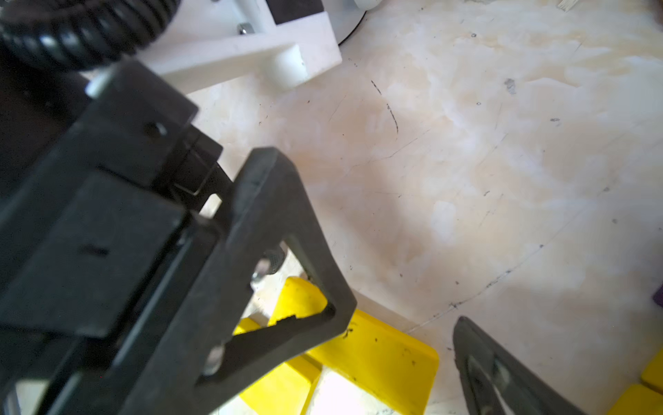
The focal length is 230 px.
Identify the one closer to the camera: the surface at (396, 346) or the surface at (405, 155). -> The surface at (396, 346)
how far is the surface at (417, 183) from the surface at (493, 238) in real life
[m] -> About 0.051 meters
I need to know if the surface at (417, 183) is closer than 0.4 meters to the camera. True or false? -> True
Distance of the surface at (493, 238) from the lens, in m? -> About 0.130 meters
